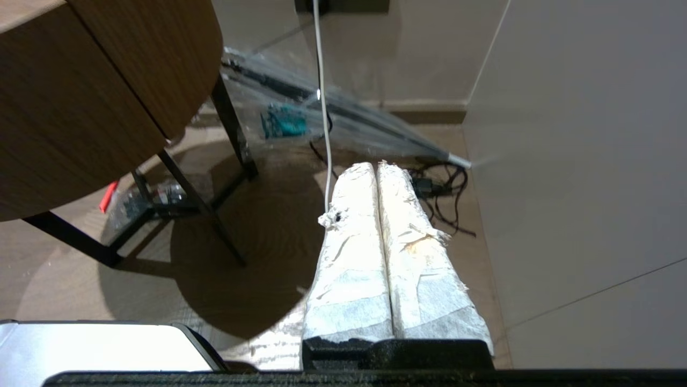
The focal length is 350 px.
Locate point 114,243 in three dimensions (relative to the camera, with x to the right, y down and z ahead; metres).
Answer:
(-0.467, 0.093, 0.699)

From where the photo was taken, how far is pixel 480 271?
2.332 ft

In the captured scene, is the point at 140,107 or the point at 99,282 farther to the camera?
the point at 99,282

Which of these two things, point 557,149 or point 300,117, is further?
point 300,117

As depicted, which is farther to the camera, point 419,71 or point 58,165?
point 419,71

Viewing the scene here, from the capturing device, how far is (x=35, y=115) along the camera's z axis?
246mm

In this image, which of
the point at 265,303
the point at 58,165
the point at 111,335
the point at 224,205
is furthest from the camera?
the point at 224,205

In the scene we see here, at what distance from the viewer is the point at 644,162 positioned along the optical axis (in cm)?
33.6

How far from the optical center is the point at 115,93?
0.279 metres

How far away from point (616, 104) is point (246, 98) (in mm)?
641

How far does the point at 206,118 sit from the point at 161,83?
0.620 meters

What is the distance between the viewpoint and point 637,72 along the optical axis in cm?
34.2

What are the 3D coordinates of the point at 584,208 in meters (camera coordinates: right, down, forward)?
(0.298, 0.014, 0.423)

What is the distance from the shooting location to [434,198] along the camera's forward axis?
0.793 meters

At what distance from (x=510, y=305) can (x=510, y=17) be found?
0.519 meters

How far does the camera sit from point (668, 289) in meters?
0.313

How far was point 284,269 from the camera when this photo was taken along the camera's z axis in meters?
0.721

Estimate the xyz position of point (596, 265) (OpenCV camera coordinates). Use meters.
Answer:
(0.298, 0.080, 0.404)

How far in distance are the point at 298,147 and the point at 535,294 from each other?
1.962 feet

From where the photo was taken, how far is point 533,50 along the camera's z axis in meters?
0.537

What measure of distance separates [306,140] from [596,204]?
53.8 centimetres

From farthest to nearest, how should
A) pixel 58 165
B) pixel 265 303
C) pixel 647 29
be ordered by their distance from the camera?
pixel 265 303 → pixel 647 29 → pixel 58 165

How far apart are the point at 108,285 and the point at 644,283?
0.877 m
